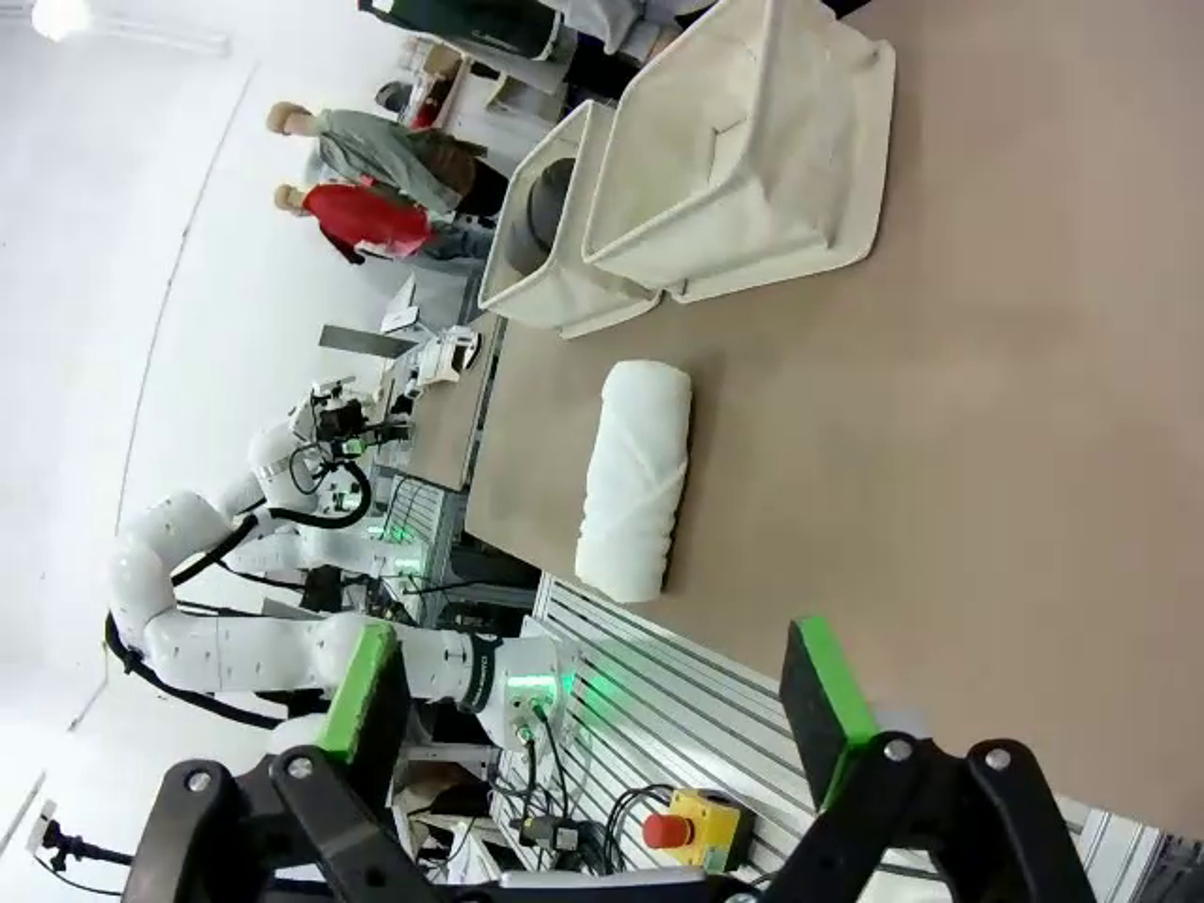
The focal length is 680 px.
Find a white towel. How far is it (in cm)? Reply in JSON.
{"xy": [636, 465], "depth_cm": 59.1}
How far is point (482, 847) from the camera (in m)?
1.122
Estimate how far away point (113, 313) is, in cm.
424.9
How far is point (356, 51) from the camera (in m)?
4.698
